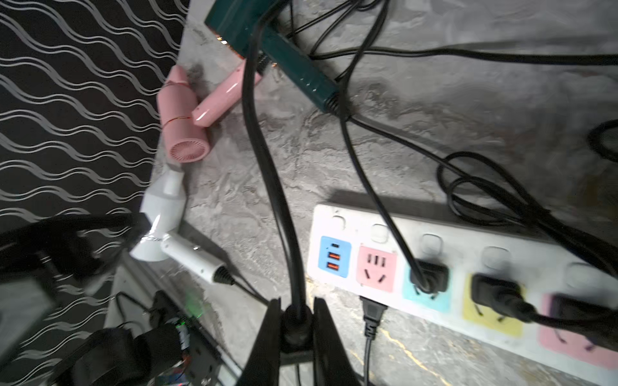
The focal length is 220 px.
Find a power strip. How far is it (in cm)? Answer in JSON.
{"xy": [357, 260], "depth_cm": 21.3}
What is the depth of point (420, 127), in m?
0.220
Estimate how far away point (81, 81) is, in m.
0.409
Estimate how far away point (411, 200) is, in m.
0.218
